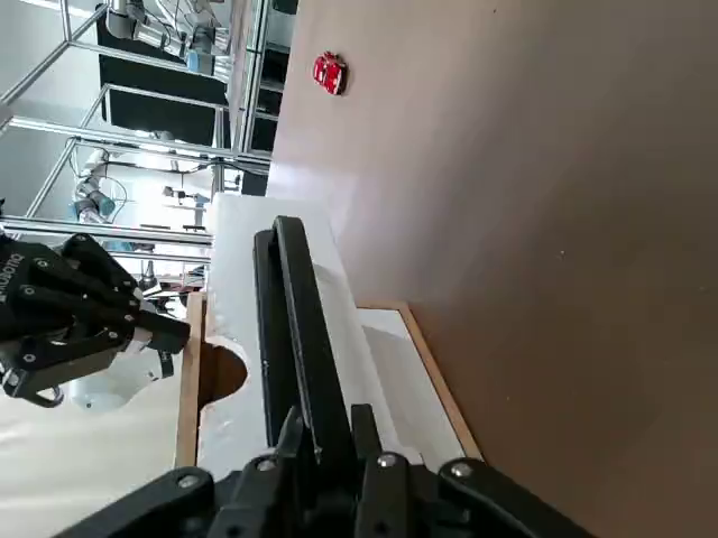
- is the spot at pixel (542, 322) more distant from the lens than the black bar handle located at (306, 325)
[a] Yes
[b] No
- a
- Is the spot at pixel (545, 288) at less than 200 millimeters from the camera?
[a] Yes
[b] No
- b
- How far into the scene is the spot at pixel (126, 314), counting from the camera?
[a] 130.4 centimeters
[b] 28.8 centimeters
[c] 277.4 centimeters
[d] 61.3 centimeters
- b
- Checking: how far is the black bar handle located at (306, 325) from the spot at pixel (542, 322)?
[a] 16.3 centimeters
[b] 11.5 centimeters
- a
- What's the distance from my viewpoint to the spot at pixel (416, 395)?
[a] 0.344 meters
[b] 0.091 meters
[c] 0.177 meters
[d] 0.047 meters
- a
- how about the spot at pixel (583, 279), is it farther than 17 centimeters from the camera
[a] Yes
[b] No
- a
